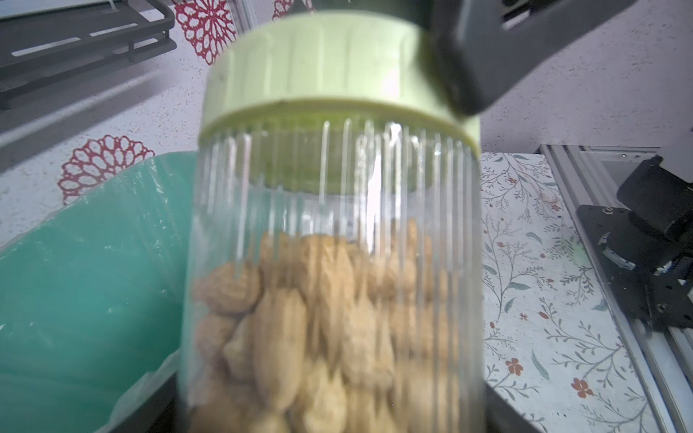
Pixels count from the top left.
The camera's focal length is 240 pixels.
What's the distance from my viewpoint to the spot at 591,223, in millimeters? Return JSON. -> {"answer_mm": 414}
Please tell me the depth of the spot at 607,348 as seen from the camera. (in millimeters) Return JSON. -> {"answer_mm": 297}
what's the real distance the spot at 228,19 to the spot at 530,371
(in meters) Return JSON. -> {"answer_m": 0.880}
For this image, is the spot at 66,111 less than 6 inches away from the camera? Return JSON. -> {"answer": false}
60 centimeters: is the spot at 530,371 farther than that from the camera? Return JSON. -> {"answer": false}
